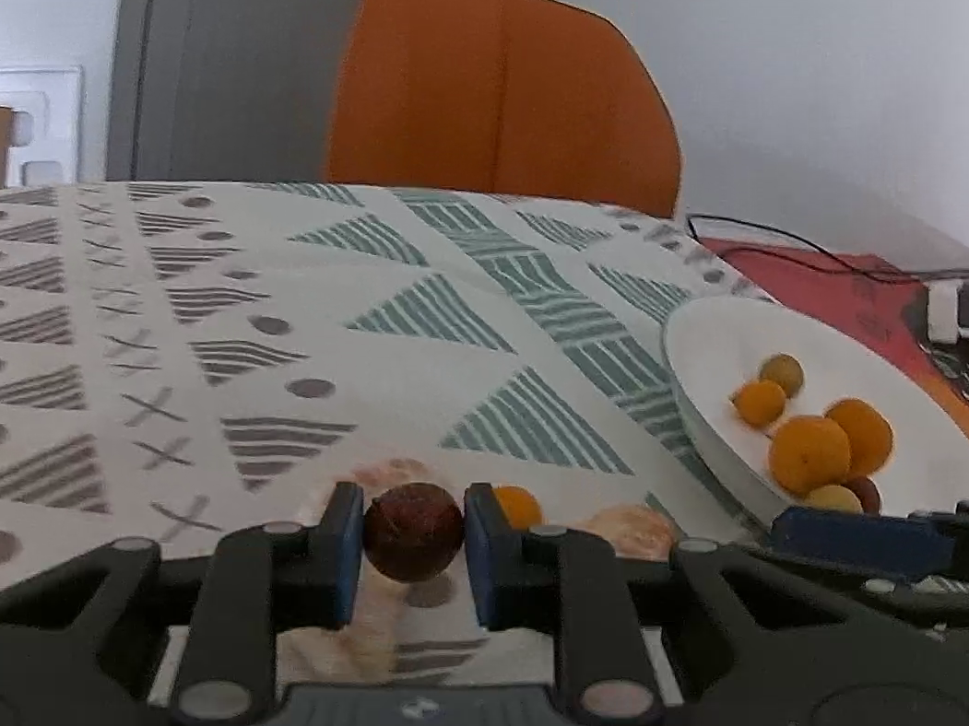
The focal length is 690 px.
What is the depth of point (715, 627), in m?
0.071
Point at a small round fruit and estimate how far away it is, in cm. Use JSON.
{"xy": [872, 439], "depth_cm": 27.4}
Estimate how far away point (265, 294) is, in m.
0.317
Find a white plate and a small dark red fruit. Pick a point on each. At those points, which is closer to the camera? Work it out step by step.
White plate: at (718, 339), depth ≈ 33.8 cm
Small dark red fruit: at (411, 526), depth ≈ 12.9 cm
Compare the depths: 12.9 < 33.8
Answer: small dark red fruit
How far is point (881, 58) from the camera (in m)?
0.747
